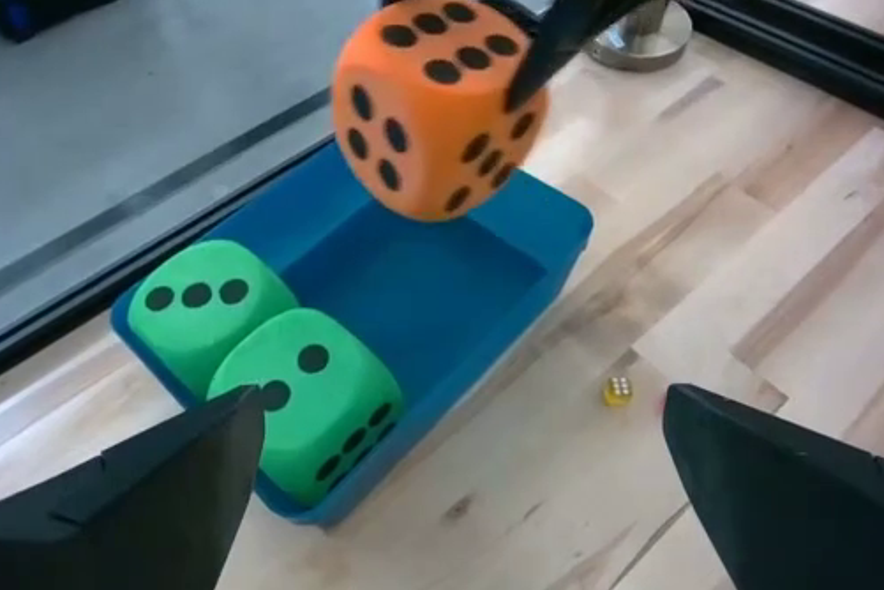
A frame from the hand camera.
In this photo, which way should my eyes move to go from the orange-red die near (433, 140) to the teal die near (212, 292), right or left?
left
If the teal die near (212, 292) is struck on the side facing away from the orange-red die near (433, 140), which way does it get knocked from the camera's view, right or left?
right
